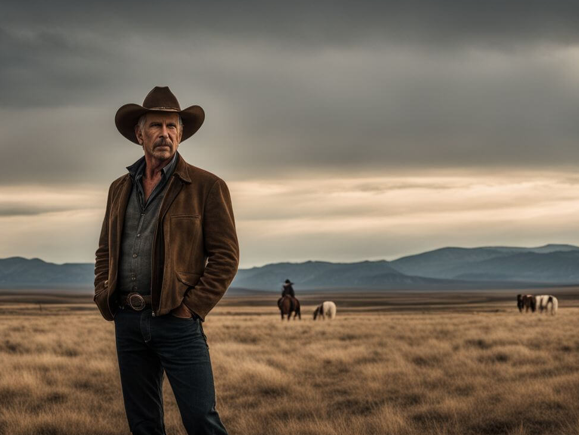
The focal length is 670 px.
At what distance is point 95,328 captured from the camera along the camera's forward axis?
2383 cm

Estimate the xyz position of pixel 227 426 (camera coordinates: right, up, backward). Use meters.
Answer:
(-0.74, -2.51, -8.07)

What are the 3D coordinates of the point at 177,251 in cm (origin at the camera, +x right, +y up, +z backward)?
(-61, -19, -365)

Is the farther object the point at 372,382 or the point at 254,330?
the point at 254,330

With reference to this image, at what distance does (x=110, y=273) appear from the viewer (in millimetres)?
3807

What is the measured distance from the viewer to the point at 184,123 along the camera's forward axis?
4.27 meters

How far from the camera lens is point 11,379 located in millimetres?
10427

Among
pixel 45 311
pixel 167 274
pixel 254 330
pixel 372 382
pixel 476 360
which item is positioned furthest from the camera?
pixel 45 311

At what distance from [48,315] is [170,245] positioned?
4254cm

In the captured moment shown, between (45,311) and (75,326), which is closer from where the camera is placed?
(75,326)

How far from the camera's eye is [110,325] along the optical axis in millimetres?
26112

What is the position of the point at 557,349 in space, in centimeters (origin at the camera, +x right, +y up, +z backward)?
(628, -311, -1630)

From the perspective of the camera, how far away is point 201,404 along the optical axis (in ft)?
12.1

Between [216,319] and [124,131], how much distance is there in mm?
31129

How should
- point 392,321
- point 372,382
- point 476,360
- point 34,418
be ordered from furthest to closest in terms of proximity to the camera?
point 392,321
point 476,360
point 372,382
point 34,418

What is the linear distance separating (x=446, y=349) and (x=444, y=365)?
9.26 ft

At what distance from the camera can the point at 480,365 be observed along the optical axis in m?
13.1

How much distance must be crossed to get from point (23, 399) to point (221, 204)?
7105 millimetres

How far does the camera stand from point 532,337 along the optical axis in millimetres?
18980

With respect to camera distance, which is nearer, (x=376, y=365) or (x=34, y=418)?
(x=34, y=418)

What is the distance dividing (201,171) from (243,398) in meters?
6.85

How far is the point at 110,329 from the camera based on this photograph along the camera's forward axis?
23863 millimetres

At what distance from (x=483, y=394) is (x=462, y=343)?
775 cm
